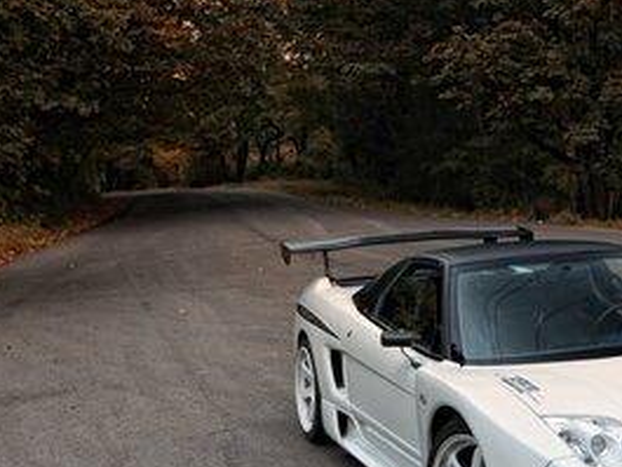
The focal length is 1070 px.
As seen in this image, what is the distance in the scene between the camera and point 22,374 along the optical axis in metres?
9.29

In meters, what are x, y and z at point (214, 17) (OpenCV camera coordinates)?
(-2.86, -6.55, 33.25)

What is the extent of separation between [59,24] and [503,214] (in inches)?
674

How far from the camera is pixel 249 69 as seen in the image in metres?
34.3

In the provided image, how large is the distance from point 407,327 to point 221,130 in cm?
6117

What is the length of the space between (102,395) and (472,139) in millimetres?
26443

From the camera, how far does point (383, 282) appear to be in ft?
19.7

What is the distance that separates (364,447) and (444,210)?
88.9 ft

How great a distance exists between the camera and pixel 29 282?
1646 cm

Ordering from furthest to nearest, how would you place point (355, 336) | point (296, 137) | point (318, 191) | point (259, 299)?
point (296, 137) → point (318, 191) → point (259, 299) → point (355, 336)

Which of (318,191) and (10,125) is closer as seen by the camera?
(10,125)

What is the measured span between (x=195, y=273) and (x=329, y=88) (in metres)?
28.2

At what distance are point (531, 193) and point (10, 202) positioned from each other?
50.3ft

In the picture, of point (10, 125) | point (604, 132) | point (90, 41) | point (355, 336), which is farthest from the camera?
point (604, 132)

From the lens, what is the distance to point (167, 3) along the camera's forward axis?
96.9ft

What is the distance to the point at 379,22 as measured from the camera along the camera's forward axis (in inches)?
1340

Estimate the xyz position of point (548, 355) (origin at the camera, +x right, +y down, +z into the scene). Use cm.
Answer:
(103, 53, 458)

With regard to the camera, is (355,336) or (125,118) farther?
(125,118)

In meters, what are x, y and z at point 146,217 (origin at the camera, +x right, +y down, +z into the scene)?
(-4.98, -0.50, 33.98)

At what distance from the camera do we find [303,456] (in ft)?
20.5

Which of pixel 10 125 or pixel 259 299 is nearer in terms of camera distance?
pixel 259 299

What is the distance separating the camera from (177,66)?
30.5 meters

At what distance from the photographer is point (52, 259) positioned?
20.5m
